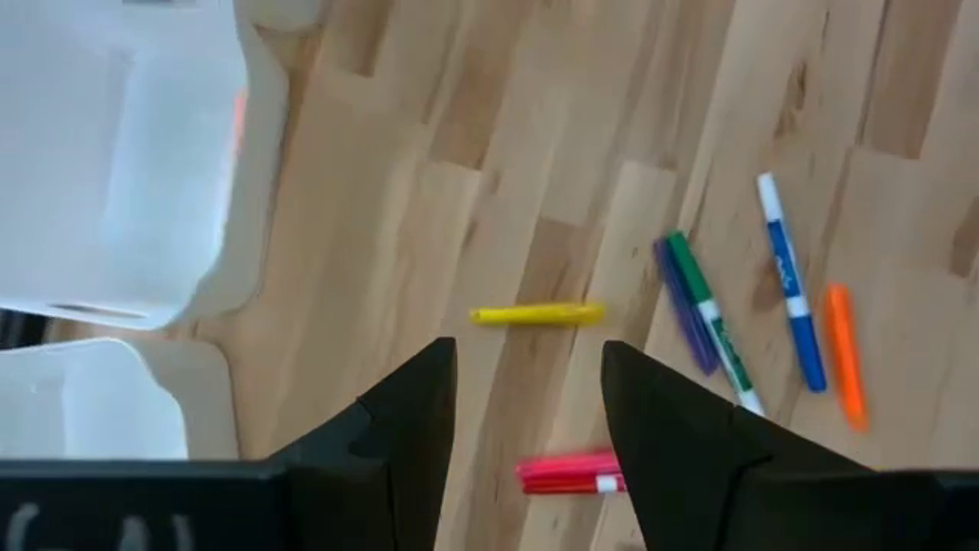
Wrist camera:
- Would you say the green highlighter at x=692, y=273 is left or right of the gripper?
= right
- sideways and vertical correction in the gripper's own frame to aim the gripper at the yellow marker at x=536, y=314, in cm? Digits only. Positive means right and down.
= [1.7, 7.3]
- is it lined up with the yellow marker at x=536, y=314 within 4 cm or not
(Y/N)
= N.
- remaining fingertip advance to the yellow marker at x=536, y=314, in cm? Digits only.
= 19.2
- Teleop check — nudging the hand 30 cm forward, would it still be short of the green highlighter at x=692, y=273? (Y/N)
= N.
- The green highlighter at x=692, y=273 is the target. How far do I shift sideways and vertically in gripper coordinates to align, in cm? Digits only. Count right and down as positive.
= [11.3, 4.5]
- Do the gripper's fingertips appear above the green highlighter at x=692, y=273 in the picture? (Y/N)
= N.
